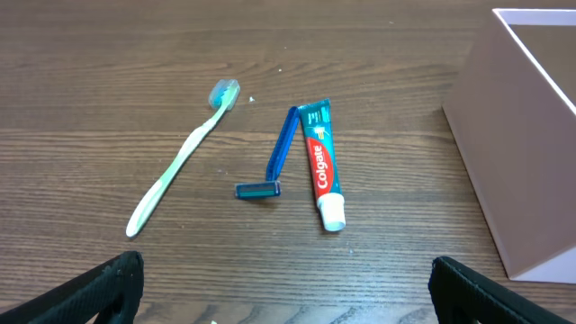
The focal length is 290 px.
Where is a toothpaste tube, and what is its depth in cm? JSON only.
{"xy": [315, 112], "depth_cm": 29.4}
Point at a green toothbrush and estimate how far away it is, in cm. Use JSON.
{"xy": [225, 93], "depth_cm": 31.4}
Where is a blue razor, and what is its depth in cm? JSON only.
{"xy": [258, 190], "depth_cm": 24.0}
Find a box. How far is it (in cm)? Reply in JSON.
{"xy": [508, 103], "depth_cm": 20.9}
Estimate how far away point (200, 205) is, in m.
0.243
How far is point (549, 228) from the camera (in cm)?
17.0
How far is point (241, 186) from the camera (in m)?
0.246
